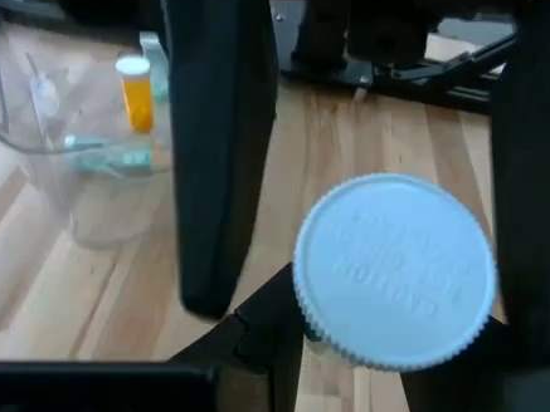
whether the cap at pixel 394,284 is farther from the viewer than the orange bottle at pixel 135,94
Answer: no
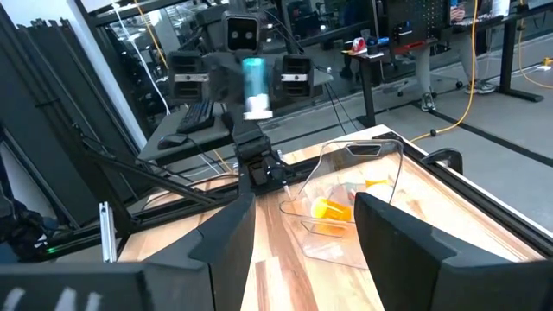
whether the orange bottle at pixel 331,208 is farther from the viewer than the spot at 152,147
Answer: no
